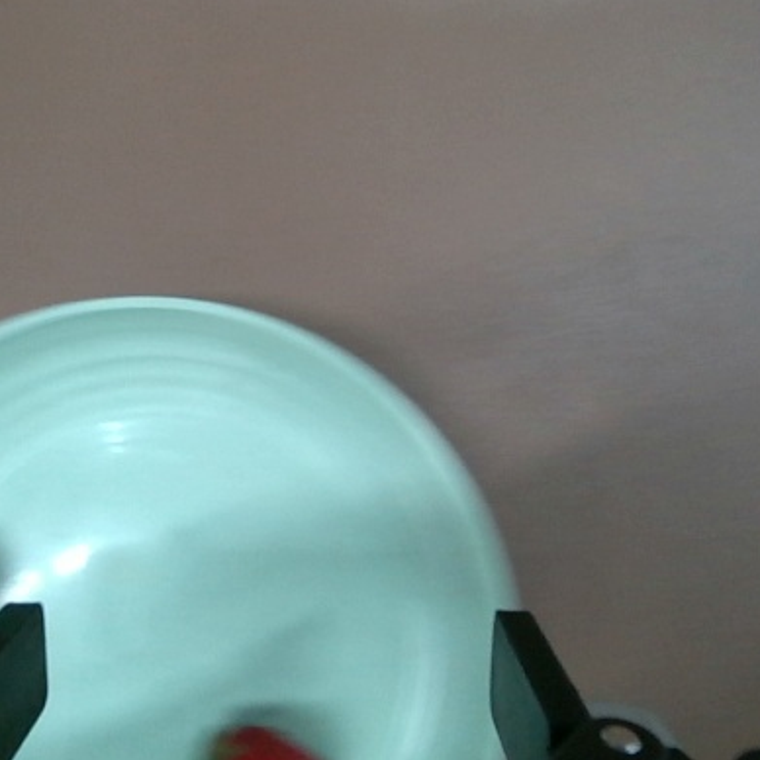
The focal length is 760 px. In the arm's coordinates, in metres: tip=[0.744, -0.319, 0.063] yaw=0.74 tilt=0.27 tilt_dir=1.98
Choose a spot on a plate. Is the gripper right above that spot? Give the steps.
Plate: at (247, 537)
Spot straight below the gripper: (266, 610)
Gap right in the picture: about -0.005 m
Gap up in the picture: about 0.021 m
Picture right, in the arm's axes = (cos(yaw), sin(yaw)) = (cos(0.74), sin(0.74)) = (0.738, 0.674)
Picture up, in the arm's axes = (-sin(yaw), cos(yaw)) = (-0.674, 0.738)
Move = gap right * picture right + gap up * picture up = -0.005 * (0.738, 0.674) + 0.021 * (-0.674, 0.738) = (-0.018, 0.012) m
New position = tip + move = (0.744, -0.319) + (-0.018, 0.012) = (0.726, -0.307) m
Length of the move = sqrt((-0.018)^2 + 0.012^2) = 0.022 m
Lined up (within 0.02 m)? 0.022 >= 0.02, so no
